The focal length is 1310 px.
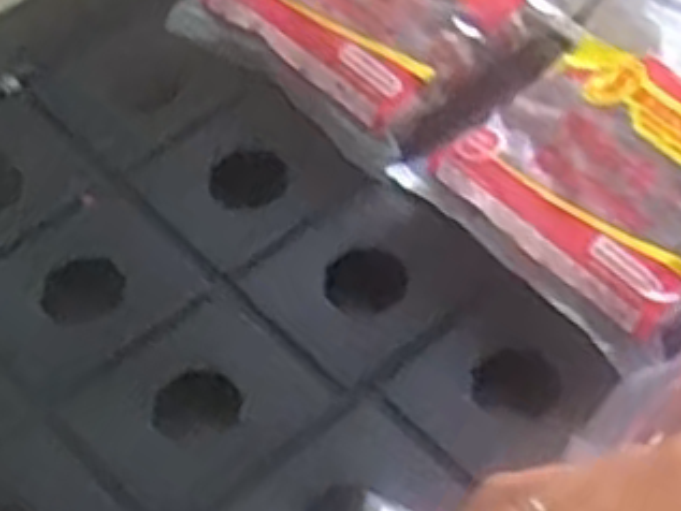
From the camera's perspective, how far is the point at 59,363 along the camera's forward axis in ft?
1.850

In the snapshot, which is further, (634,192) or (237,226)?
(237,226)

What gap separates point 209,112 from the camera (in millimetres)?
638

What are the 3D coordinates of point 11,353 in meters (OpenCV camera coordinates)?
(-0.138, 0.042, 0.569)

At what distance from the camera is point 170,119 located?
641 mm

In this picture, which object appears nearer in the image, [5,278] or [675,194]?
[675,194]

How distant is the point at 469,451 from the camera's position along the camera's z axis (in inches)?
20.36

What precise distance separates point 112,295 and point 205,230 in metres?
0.050

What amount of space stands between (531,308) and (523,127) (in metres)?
0.086

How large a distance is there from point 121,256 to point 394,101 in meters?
0.140

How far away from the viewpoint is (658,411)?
41.4 cm

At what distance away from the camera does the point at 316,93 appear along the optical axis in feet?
2.013

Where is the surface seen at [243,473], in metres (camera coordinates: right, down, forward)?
(-0.038, 0.088, 0.526)

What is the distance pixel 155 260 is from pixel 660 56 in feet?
0.791

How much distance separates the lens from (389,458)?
0.521 metres

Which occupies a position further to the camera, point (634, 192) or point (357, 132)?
point (357, 132)

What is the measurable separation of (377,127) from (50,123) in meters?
0.160

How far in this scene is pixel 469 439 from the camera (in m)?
0.520

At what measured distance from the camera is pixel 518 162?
1.840ft

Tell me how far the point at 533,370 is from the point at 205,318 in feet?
0.474

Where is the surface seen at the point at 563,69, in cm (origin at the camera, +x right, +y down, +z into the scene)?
(10.1, -8.4, 58.9)
